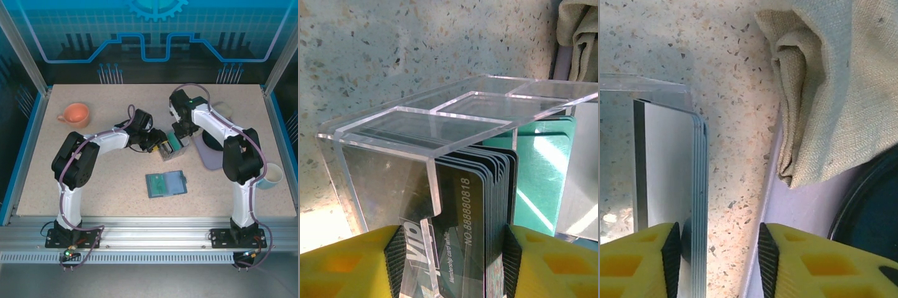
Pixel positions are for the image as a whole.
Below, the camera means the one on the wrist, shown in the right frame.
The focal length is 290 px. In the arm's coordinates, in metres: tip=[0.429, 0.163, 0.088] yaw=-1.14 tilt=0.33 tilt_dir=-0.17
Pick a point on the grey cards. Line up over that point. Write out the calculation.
Grey cards: pixel (667, 164)
Where the gripper would land: (694, 167)
Error right in the picture ≈ -0.016 m
Error up in the picture ≈ 0.022 m
Picture right, in the arm's axes = (cos(yaw), sin(yaw)) = (cos(-1.14), sin(-1.14)) = (0.418, -0.909)
Picture up, in the arm's axes = (-sin(yaw), cos(yaw)) = (0.909, 0.418)
Move = error right × picture right + error up × picture up = -0.016 × (0.418, -0.909) + 0.022 × (0.909, 0.418) = (0.013, 0.024) m
Goal = tip + move = (0.429, 0.163) + (0.013, 0.024) = (0.442, 0.187) m
Distance to move = √(0.013² + 0.024²) = 0.027 m
Lined up before moving (within 0.02 m)? 0.027 ≥ 0.02, so no
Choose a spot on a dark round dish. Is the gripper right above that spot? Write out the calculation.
Dark round dish: pixel (895, 201)
Where the gripper would land: (694, 167)
Error right in the picture ≈ 0.127 m
Error up in the picture ≈ -0.028 m
Picture right, in the arm's axes = (cos(yaw), sin(yaw)) = (cos(-1.14), sin(-1.14)) = (0.418, -0.909)
Picture up, in the arm's axes = (-sin(yaw), cos(yaw)) = (0.909, 0.418)
Move = error right × picture right + error up × picture up = 0.127 × (0.418, -0.909) + (-0.028) × (0.909, 0.418) = (0.028, -0.127) m
Goal = tip + move = (0.429, 0.163) + (0.028, -0.127) = (0.457, 0.036) m
Distance to move = √(0.028² + (-0.127)²) = 0.130 m
Lined up (within 0.02 m)? 0.130 ≥ 0.02, so no
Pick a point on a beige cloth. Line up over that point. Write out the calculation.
Beige cloth: pixel (859, 56)
Where the gripper would land: (694, 167)
Error right in the picture ≈ 0.084 m
Error up in the picture ≈ 0.061 m
Picture right, in the arm's axes = (cos(yaw), sin(yaw)) = (cos(-1.14), sin(-1.14)) = (0.418, -0.909)
Picture up, in the arm's axes = (-sin(yaw), cos(yaw)) = (0.909, 0.418)
Move = error right × picture right + error up × picture up = 0.084 × (0.418, -0.909) + 0.061 × (0.909, 0.418) = (0.091, -0.051) m
Goal = tip + move = (0.429, 0.163) + (0.091, -0.051) = (0.520, 0.112) m
Distance to move = √(0.091² + (-0.051)²) = 0.104 m
Lined up before moving (within 0.02 m)? 0.104 ≥ 0.02, so no
